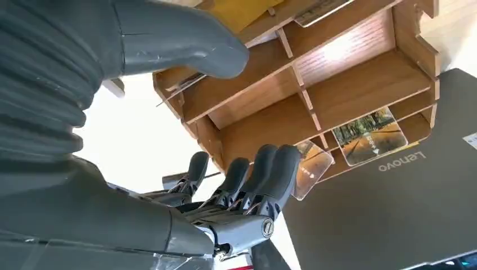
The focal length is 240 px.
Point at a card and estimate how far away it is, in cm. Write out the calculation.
Position in the image: (368, 137)
Edge pixels: (341, 149), (398, 124)
Apparent size = sqrt((398 - 341)^2 + (149 - 124)^2) = 62 px
Real size: about 5.4 cm
Depth = focal length * real size / apparent size = 240 * 5.4 / 62 = 20.9 cm
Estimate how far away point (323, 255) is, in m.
0.29
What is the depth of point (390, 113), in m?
0.22
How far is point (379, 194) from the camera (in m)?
0.31
